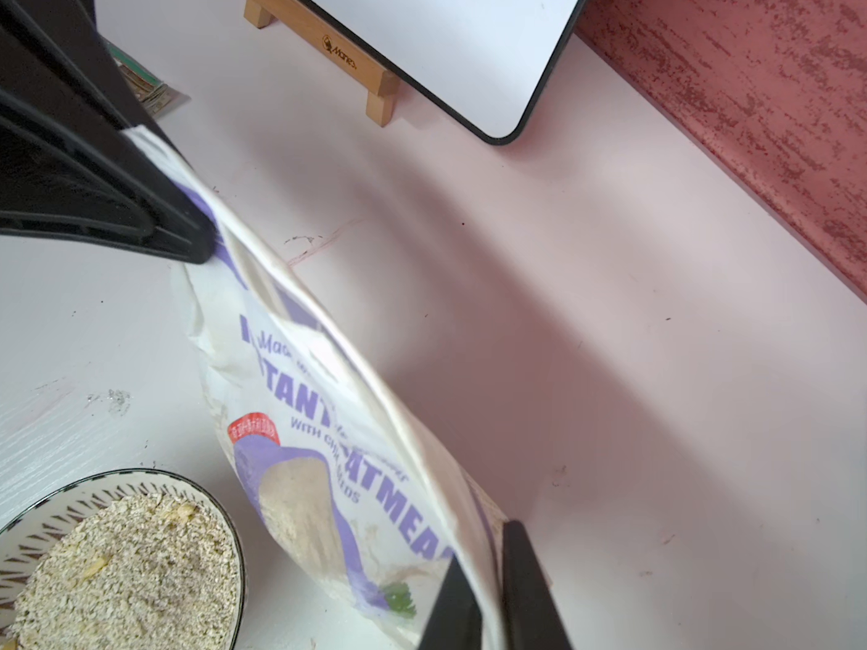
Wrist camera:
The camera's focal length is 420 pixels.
The breakfast bowl at pixel (49,510) — how far ahead of the fingertips along the approach axis?
=> The breakfast bowl at pixel (49,510) is 6.6 centimeters ahead.
Relative to my gripper, is the breakfast bowl at pixel (49,510) on the left or the right?
=> That's left.
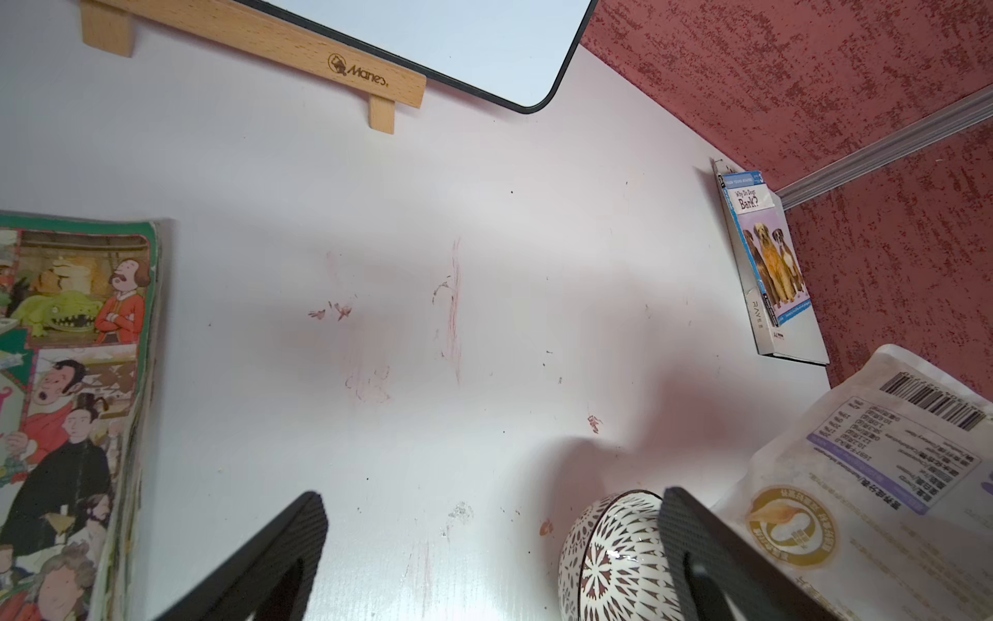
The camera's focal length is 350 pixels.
The oat pouch at pixel (860,484) — how far ahead of the fingertips along the approach axis?
=> The oat pouch at pixel (860,484) is 6.8 centimeters ahead.
Relative to my gripper, is the oat pouch at pixel (860,484) on the left or the right?
=> That's right.
